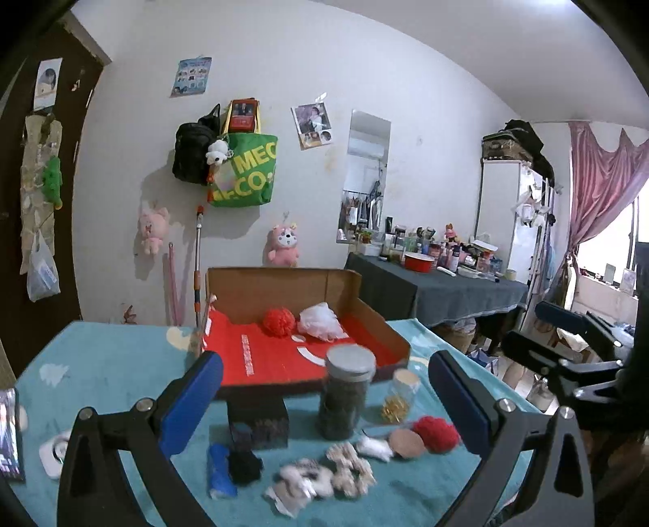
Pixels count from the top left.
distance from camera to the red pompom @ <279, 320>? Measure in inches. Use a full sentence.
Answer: The distance from the camera to the red pompom @ <279, 320> is 20.5 inches.
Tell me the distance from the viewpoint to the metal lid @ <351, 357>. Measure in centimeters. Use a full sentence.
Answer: The range from the camera to the metal lid @ <351, 357> is 27.3 centimeters.
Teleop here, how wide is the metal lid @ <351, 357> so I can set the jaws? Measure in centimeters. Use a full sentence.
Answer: Edge to edge, the metal lid @ <351, 357> spans 5.6 centimeters.
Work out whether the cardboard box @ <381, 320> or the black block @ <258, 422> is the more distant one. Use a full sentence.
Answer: For the cardboard box @ <381, 320> versus the black block @ <258, 422>, the deeper object is the cardboard box.
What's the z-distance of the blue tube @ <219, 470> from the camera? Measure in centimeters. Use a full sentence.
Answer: Seen from the camera, the blue tube @ <219, 470> lies at a depth of 19.4 centimeters.
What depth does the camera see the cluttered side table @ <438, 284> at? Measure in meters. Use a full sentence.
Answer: The cluttered side table @ <438, 284> is at a depth of 1.067 meters.
